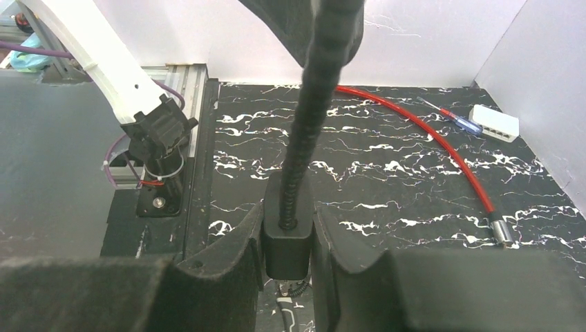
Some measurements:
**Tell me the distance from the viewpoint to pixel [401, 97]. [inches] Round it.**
29 inches

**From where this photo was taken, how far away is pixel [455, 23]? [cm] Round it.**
71 centimetres

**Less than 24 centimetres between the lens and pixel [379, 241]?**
nope

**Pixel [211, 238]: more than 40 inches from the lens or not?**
nope

